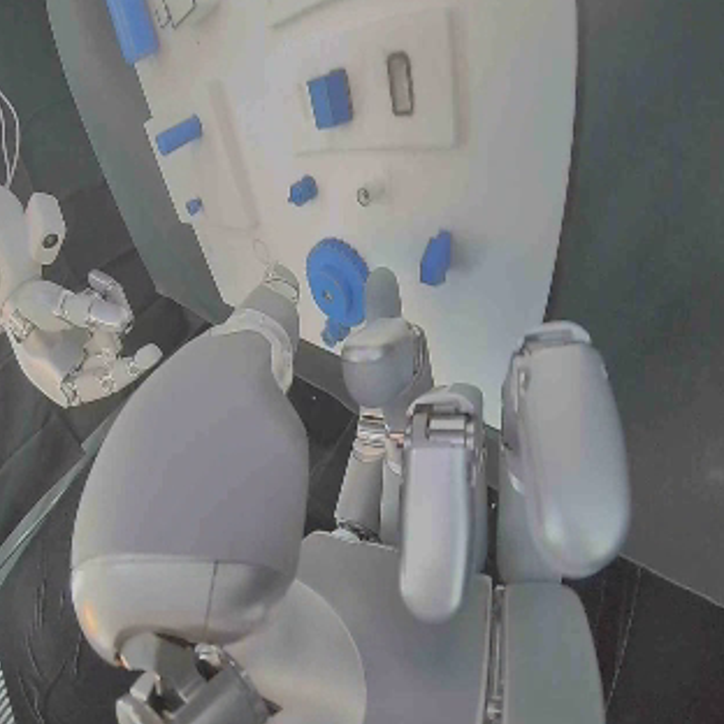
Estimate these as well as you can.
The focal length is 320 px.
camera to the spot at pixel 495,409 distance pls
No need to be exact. Relative to the camera, the spot at pixel 495,409 sits at a depth of 213 millimetres.
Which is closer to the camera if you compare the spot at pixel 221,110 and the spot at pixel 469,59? Looking at the spot at pixel 221,110 and the spot at pixel 469,59, the camera sits closer to the spot at pixel 469,59.
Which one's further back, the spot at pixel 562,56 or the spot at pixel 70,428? Between the spot at pixel 70,428 and the spot at pixel 562,56, the one that lies farther from the camera is the spot at pixel 70,428.
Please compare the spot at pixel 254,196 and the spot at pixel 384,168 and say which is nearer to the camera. For the spot at pixel 254,196 versus the spot at pixel 384,168, closer to the camera is the spot at pixel 384,168.
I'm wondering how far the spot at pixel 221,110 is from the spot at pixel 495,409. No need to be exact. A string stretched from the spot at pixel 495,409 to the spot at pixel 221,110 would measure 269 millimetres.
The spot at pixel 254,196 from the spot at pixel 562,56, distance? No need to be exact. The 3D distance between the spot at pixel 254,196 and the spot at pixel 562,56 comes to 227 millimetres.
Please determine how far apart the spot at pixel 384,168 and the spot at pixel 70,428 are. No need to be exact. The spot at pixel 70,428 lies at a distance from the spot at pixel 384,168 of about 1307 millimetres.
